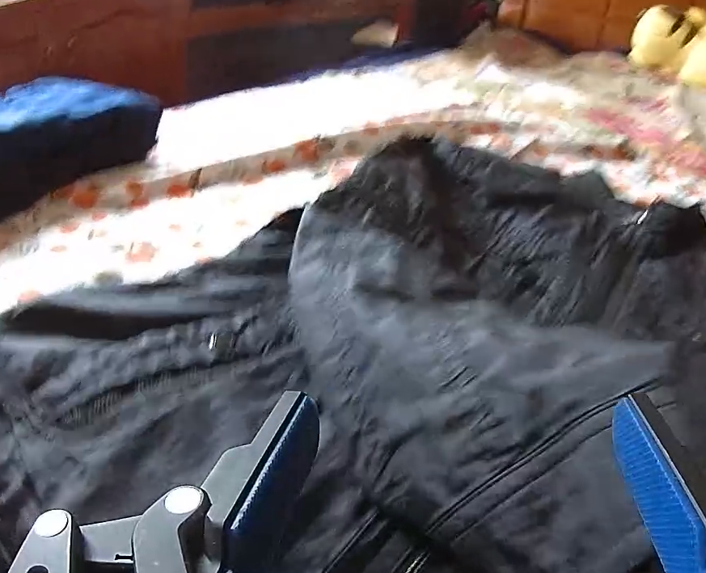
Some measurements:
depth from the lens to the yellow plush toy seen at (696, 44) 45.2 in
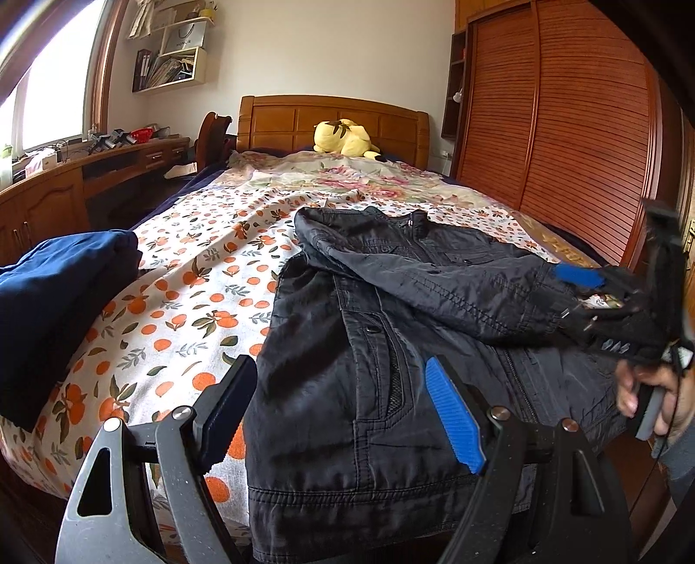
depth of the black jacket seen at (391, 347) 9.3 in
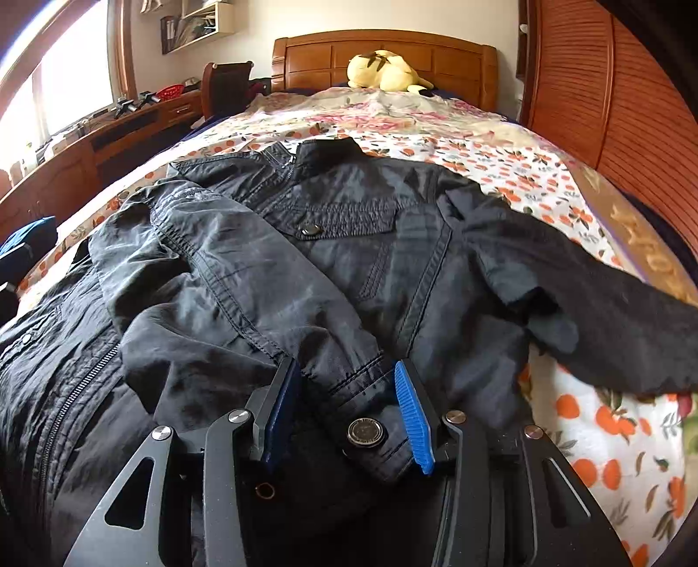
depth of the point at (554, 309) 5.4 in
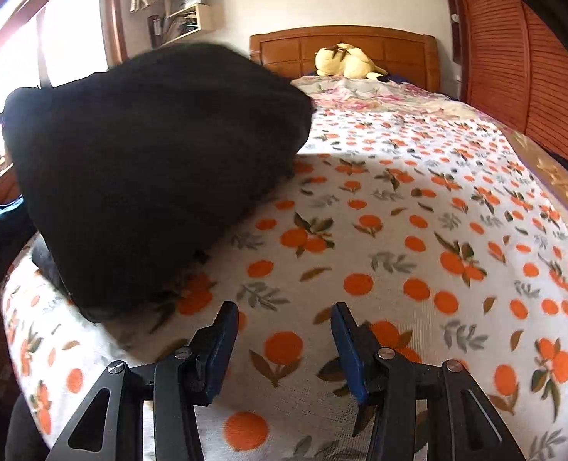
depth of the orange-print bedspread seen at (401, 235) 7.4 in
